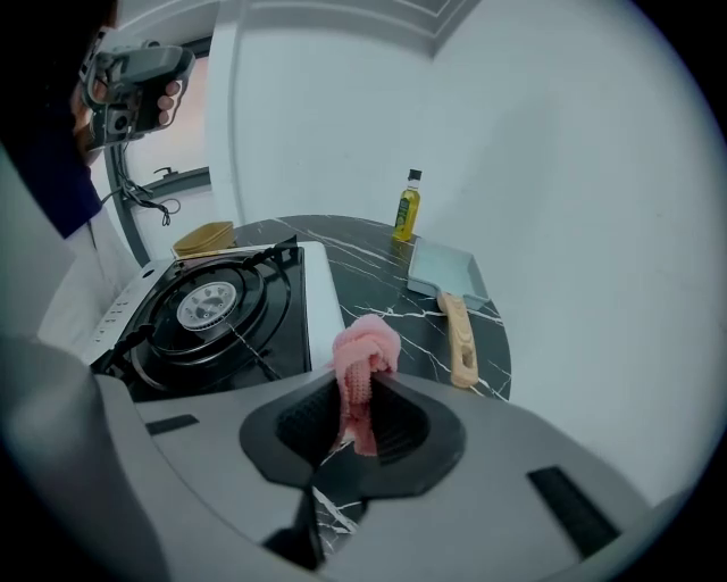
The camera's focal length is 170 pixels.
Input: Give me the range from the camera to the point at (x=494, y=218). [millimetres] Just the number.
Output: 489
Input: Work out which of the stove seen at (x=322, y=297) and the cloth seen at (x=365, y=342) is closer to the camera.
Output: cloth
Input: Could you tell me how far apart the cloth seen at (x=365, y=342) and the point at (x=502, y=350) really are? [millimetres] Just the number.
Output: 280
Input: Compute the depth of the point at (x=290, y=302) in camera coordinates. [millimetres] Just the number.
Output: 158
